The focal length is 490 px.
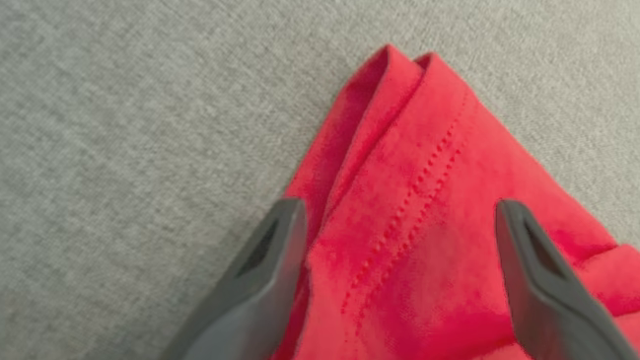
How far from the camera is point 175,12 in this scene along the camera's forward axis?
0.109m

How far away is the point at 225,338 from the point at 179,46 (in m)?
0.065

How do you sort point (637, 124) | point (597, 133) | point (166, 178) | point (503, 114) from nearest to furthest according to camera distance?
point (166, 178), point (503, 114), point (597, 133), point (637, 124)

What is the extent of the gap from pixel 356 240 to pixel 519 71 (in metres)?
0.096

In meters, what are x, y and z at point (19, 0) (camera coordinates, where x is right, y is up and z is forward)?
(-0.055, 0.033, 0.096)

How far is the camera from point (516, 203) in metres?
0.096

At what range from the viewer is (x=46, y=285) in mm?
93

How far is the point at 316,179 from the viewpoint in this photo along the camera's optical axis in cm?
11.6

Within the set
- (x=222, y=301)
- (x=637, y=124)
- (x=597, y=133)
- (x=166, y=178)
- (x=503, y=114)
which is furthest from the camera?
(x=637, y=124)

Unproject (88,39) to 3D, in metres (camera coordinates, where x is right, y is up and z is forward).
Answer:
(-0.045, 0.027, 0.101)

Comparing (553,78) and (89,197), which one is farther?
(553,78)

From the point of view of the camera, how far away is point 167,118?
0.347 feet

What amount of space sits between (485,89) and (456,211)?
0.056m

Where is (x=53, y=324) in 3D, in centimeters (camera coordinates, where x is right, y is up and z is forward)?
(-4.8, -2.6, 9.2)

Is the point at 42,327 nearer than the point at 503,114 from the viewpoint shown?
Yes

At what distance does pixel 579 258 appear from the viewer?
14.1 centimetres

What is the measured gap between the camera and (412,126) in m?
0.115

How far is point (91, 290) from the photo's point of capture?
96 millimetres

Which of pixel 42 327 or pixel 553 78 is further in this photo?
pixel 553 78

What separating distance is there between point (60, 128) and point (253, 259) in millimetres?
44

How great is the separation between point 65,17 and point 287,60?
0.046 metres

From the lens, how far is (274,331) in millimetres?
85

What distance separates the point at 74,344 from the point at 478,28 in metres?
0.142
